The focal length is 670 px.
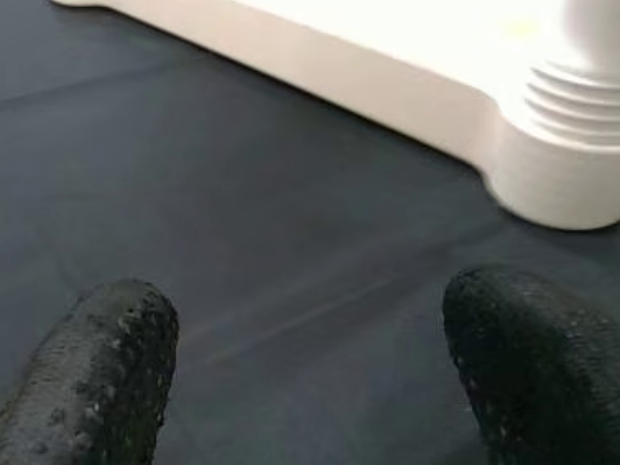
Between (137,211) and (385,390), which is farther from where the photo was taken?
(137,211)

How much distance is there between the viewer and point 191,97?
320 mm

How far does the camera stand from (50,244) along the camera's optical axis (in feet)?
0.75

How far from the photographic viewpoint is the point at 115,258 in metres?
0.23

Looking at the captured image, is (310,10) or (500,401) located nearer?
(500,401)

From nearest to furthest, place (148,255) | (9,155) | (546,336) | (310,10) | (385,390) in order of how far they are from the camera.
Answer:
(546,336), (385,390), (148,255), (9,155), (310,10)

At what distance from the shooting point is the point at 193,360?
19.2 cm

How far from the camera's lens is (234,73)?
344mm

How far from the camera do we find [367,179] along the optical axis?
0.27m

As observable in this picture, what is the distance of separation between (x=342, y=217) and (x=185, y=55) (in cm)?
16.1

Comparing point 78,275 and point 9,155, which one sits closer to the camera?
point 78,275

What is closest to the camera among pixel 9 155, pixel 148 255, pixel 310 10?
pixel 148 255

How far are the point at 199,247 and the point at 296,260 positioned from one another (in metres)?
0.04

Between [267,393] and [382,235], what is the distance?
84 millimetres

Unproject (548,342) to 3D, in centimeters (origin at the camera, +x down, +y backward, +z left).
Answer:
(1.3, -7.8, -2.8)

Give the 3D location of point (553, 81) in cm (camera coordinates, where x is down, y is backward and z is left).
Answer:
(-5.3, -23.6, -8.5)

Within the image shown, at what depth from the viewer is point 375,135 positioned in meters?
0.30

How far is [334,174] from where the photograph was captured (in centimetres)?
27.5

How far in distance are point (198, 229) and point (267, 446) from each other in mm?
95

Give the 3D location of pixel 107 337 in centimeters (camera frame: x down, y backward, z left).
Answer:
(1.2, -7.5, 2.3)

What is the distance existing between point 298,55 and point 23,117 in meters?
0.13

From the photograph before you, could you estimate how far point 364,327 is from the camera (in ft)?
0.68
